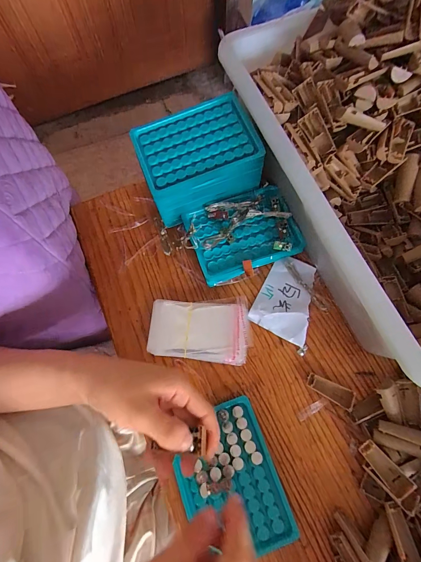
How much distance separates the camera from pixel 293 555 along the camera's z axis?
0.898 feet

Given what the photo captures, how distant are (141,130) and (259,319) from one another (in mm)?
259

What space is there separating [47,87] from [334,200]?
1.284 m

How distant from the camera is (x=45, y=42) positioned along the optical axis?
97.2cm

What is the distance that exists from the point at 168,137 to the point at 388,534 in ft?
1.475

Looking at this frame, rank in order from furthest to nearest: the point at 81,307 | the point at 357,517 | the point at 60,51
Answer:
1. the point at 60,51
2. the point at 81,307
3. the point at 357,517

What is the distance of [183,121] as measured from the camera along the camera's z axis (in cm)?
33.5

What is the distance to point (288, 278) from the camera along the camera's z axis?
1.182 ft

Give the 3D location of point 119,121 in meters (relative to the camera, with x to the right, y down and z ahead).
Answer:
(-0.343, -0.602, 1.096)

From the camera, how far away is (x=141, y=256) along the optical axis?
37.4 cm

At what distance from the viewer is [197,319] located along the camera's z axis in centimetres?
34.1

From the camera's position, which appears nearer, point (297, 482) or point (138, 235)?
point (297, 482)

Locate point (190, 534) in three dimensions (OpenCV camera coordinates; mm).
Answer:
(-14, 178, 204)

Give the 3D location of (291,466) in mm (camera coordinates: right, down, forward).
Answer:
(82, 189, 296)

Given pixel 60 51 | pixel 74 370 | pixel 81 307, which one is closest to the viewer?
pixel 74 370

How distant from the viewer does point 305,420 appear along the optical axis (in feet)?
1.016

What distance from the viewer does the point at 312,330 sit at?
33.8cm

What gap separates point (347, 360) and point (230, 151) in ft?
0.881

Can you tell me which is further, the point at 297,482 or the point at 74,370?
the point at 297,482

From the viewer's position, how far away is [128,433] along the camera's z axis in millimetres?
349

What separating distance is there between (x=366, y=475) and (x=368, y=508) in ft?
0.088

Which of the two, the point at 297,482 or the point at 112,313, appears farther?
the point at 112,313

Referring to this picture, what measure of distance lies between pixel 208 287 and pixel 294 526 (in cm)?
25.2
